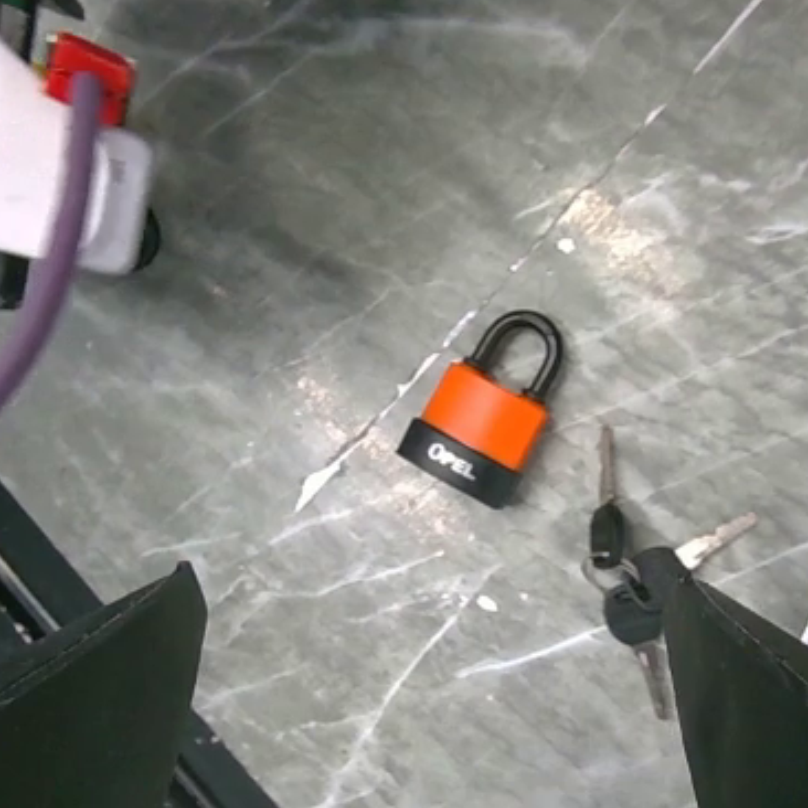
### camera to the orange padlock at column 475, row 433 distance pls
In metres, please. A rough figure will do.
approximately 0.32 metres

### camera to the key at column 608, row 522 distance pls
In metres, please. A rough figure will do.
approximately 0.32 metres

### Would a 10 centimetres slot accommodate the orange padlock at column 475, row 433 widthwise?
yes

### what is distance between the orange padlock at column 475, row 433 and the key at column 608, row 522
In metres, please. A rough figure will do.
approximately 0.06 metres

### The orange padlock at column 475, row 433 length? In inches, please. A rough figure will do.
approximately 3 inches

